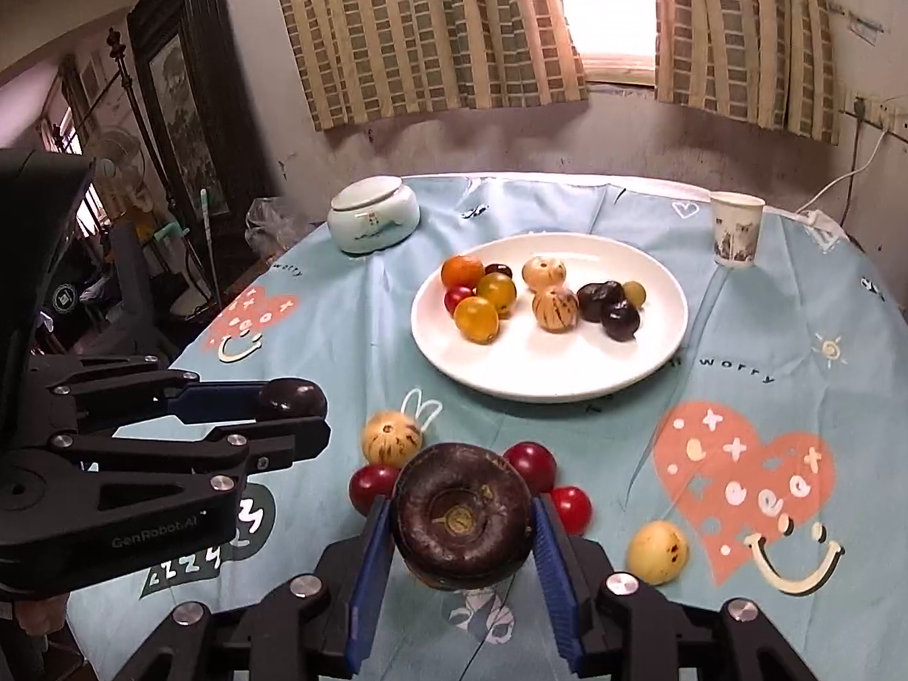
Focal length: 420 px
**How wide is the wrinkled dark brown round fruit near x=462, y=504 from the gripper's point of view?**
0.038 meters

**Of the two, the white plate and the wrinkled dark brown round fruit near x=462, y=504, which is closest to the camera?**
The wrinkled dark brown round fruit

